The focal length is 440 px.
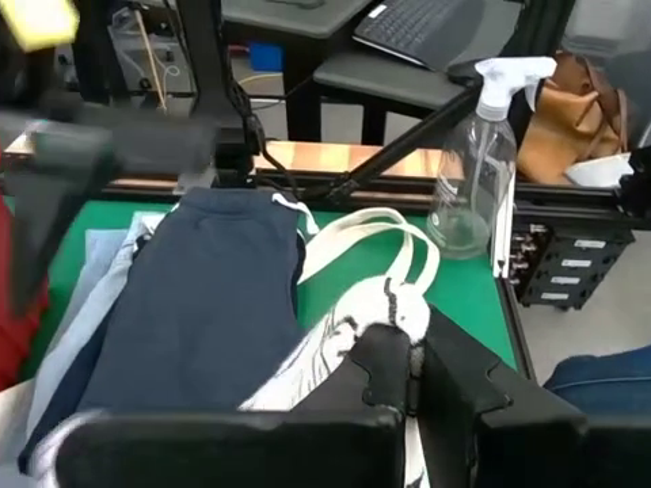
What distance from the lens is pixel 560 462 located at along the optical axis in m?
0.036

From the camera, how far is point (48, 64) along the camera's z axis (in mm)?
178

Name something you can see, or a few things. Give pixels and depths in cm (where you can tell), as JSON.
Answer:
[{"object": "clear spray bottle", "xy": [467, 178]}, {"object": "white leaf-print garment", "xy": [391, 321], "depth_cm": 9.0}]

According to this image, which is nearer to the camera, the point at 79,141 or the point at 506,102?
the point at 79,141

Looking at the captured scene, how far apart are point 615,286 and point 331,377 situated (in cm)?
186.2

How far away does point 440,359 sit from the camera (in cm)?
7.4

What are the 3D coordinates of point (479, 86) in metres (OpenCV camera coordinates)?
(0.172, -0.176, 0.479)

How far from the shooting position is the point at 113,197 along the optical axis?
0.646 metres

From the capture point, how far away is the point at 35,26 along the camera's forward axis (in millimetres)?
165

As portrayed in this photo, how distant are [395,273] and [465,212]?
11.8 centimetres

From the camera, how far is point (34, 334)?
48.8 centimetres

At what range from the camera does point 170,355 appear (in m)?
0.385

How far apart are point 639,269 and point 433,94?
55.06 inches

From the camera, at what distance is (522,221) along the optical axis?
2.054 ft

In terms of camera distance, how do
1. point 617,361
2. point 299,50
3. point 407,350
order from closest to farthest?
point 407,350, point 617,361, point 299,50

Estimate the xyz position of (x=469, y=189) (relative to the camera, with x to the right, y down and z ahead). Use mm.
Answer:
(177, -67, 528)

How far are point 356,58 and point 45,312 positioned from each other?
656 millimetres

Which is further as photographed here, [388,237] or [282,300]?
[388,237]
